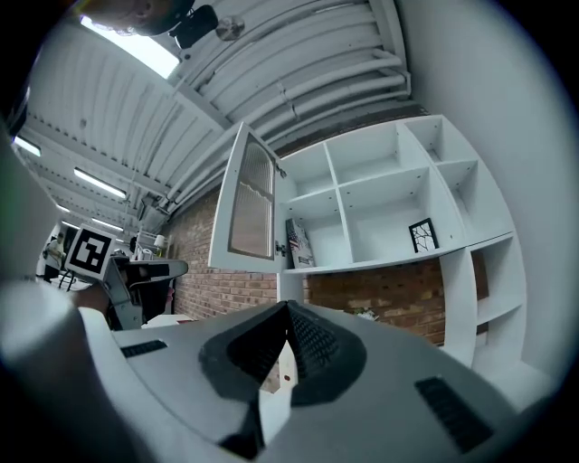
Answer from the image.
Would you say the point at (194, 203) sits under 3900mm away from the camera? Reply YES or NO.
YES.

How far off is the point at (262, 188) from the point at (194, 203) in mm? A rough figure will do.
approx 2161mm

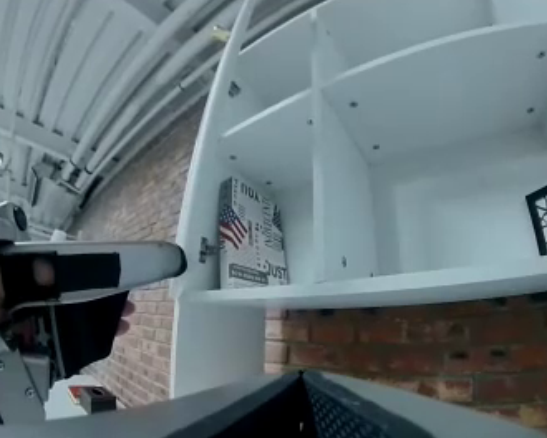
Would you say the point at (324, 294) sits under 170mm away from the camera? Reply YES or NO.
NO.

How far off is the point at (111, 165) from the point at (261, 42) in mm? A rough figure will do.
approx 2317mm

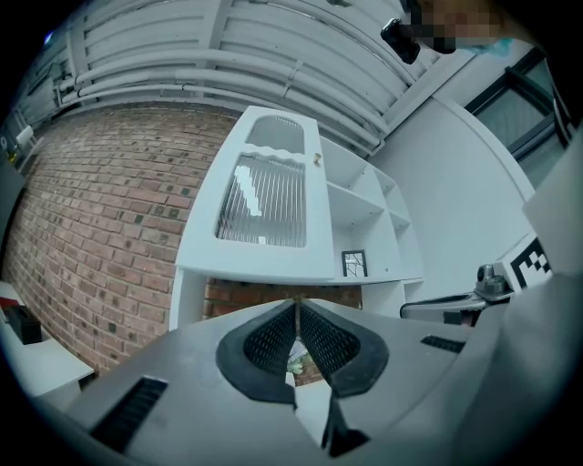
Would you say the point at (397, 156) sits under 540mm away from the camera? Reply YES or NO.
NO.

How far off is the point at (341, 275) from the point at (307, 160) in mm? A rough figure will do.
approx 519mm

